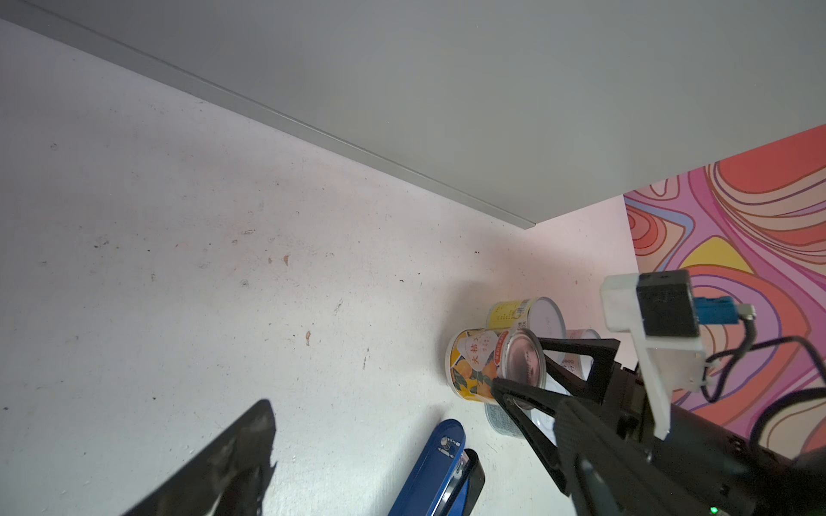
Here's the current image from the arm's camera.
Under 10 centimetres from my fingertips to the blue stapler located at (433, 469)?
no
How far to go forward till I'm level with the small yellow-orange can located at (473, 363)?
13.7 centimetres
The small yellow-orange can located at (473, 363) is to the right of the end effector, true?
yes
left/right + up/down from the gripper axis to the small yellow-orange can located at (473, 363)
right 5.7 centimetres, down 12.1 centimetres
